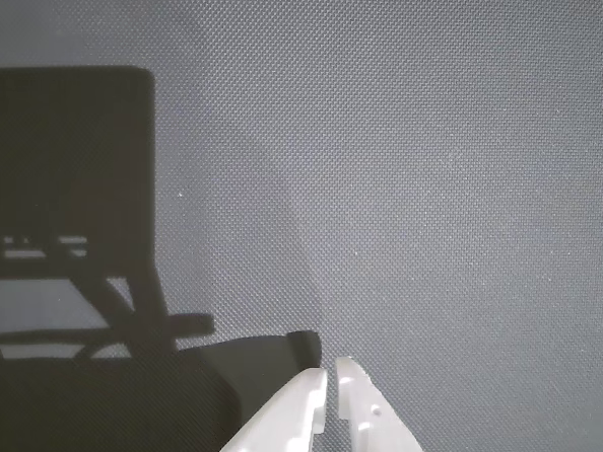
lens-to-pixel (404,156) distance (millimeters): 127
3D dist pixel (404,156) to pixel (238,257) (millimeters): 45
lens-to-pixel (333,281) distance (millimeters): 129
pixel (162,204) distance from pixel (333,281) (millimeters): 44
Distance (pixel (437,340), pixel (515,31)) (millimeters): 80
